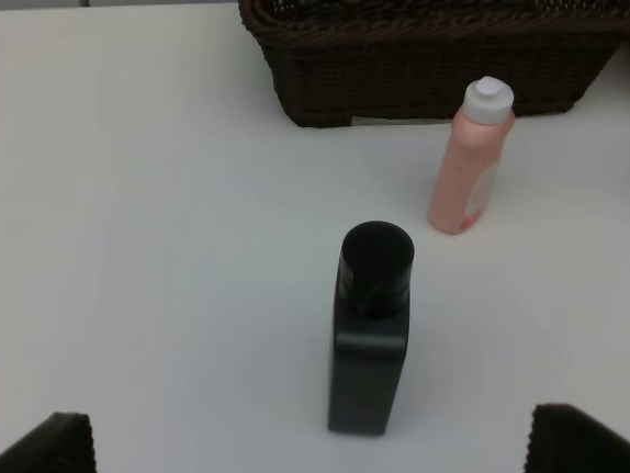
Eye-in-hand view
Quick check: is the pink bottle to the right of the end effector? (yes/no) Yes.
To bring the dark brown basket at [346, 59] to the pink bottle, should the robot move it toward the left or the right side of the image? right
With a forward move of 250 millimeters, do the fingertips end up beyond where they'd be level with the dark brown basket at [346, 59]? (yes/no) No.
